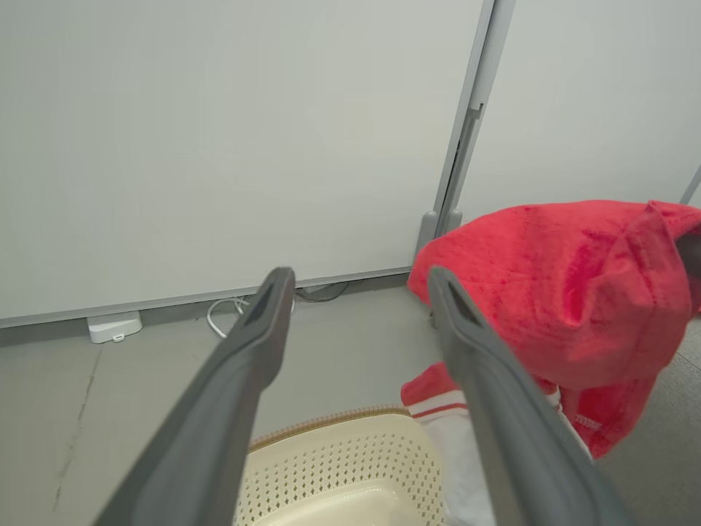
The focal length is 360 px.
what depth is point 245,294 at 80.6 cm
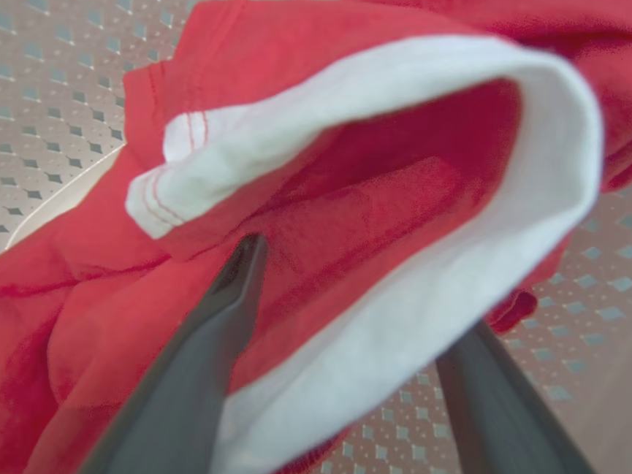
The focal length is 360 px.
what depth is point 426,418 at 15.0 cm
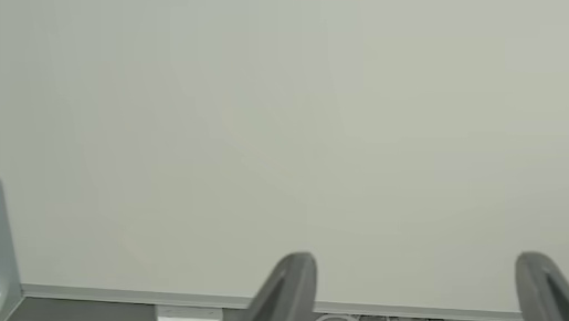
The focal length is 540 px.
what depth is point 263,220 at 75.5 cm
